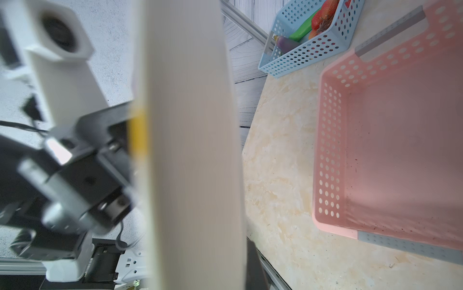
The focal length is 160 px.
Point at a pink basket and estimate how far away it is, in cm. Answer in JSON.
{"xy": [388, 164], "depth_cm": 26.0}
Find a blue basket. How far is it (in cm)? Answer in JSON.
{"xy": [331, 41], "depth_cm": 37.4}
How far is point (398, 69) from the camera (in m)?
0.28
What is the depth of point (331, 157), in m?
0.30
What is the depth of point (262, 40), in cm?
67.6
